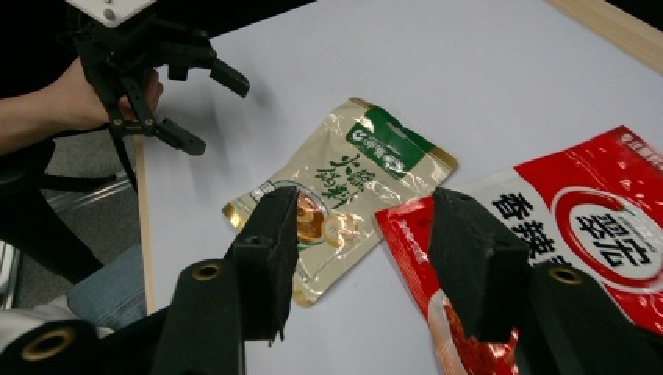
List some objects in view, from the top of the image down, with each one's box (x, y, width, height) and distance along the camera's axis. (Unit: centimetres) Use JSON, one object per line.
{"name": "gold green food pouch", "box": [224, 98, 233, 208], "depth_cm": 31.5}
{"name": "red snack bag", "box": [375, 127, 288, 246], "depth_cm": 25.7}
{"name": "red snack bag", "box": [375, 197, 143, 178], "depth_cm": 26.3}

